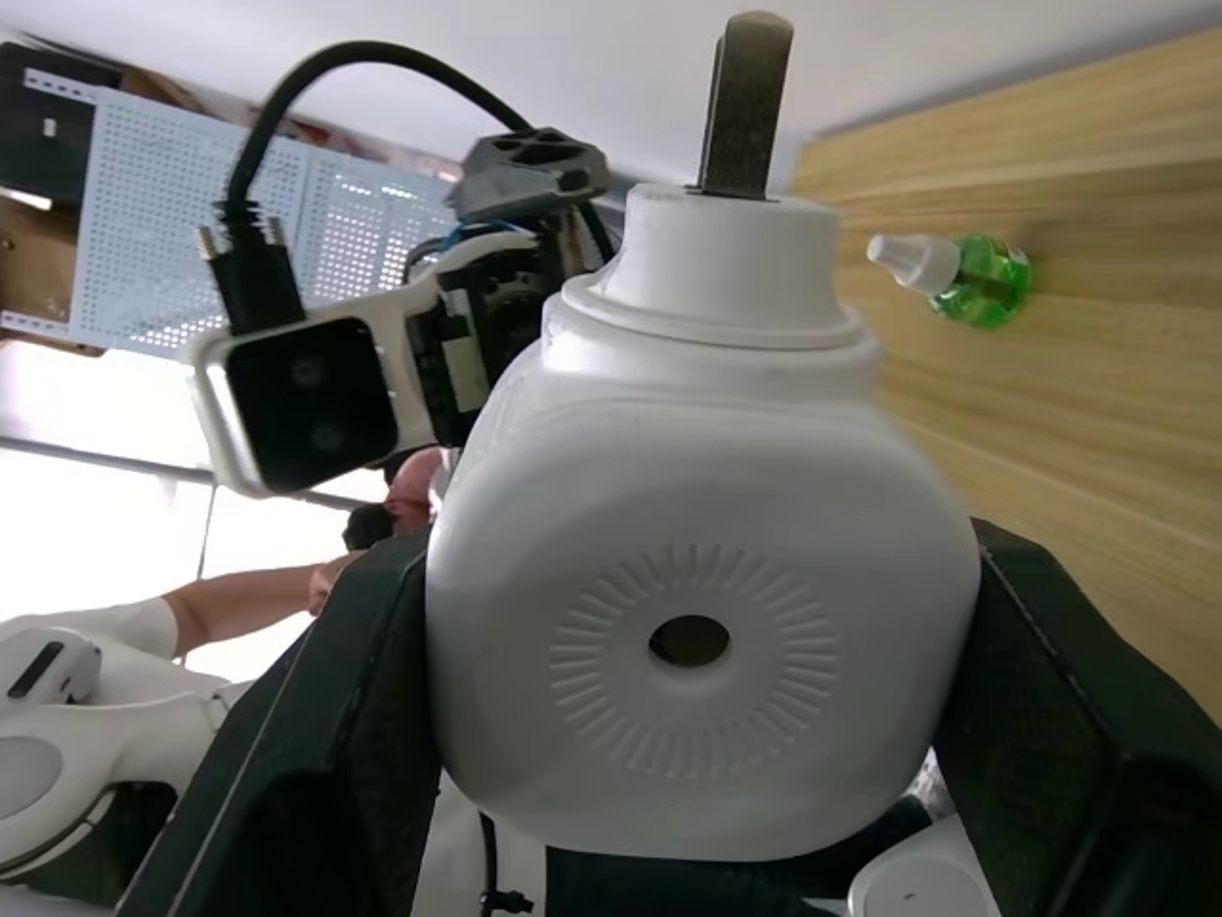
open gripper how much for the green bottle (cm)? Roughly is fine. 4 cm
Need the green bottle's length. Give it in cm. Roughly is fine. 8 cm
